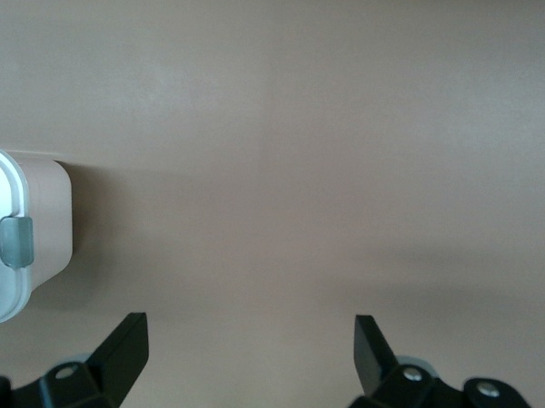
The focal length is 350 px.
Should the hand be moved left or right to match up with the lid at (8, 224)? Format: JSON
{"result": "left"}
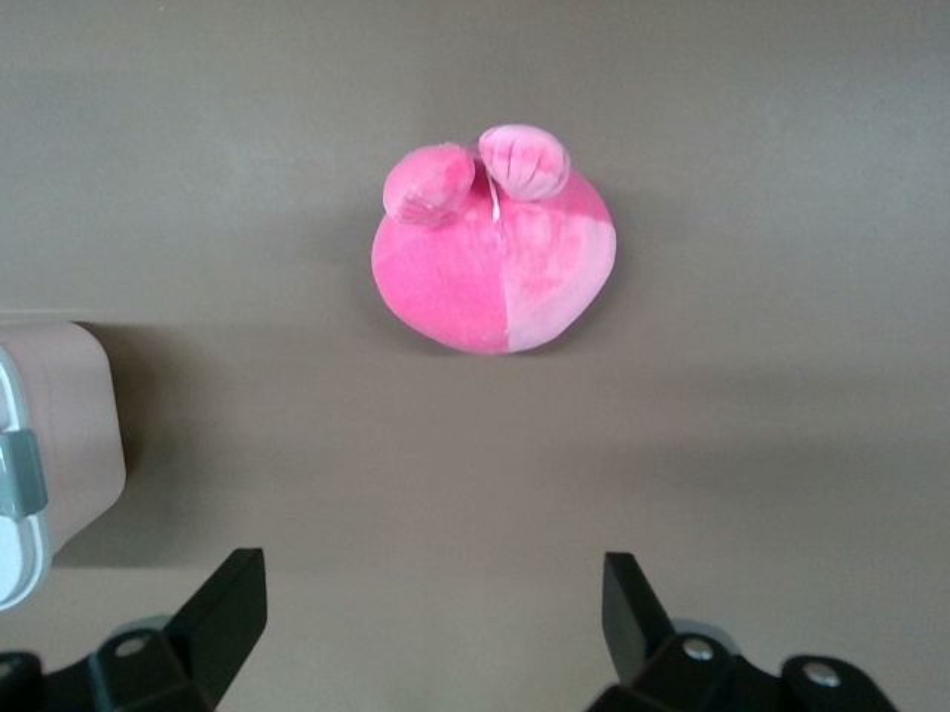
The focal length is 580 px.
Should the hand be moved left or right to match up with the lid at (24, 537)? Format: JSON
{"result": "left"}
